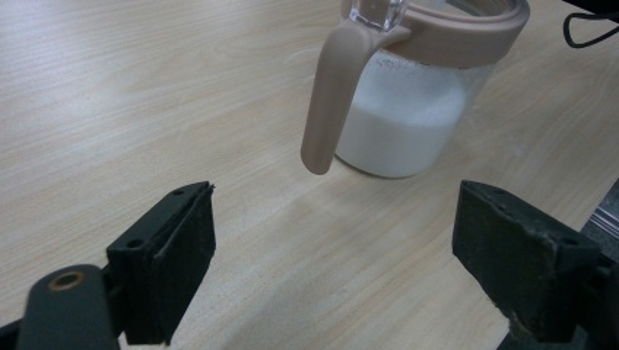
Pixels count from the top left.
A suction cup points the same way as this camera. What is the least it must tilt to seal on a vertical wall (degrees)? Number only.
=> 51
